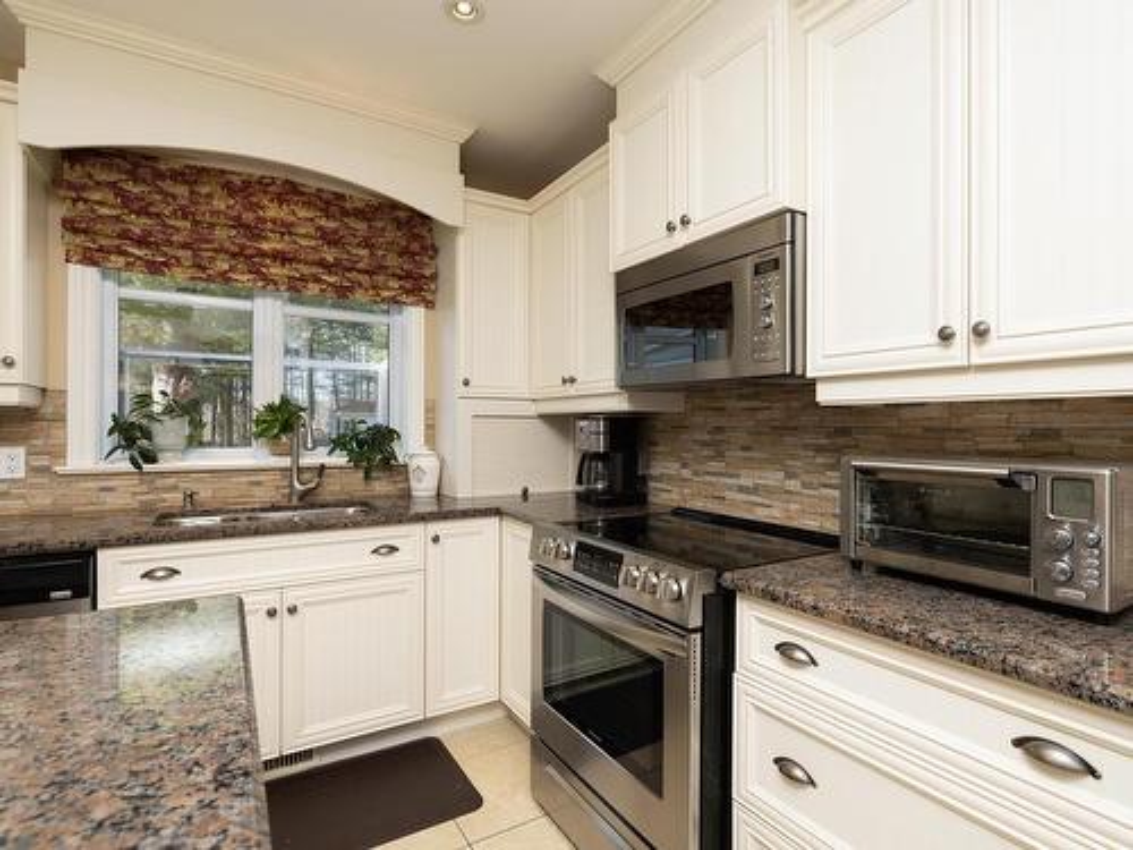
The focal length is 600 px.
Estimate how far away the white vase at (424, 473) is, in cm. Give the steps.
Opposite edges: (424, 448), (424, 498)
Real span ≈ 23.1 cm
Span in the image = 498 - 448 = 50 px
Depth = focal length * real span / span in the image = 600 * 23.1 / 50 = 277.2 cm
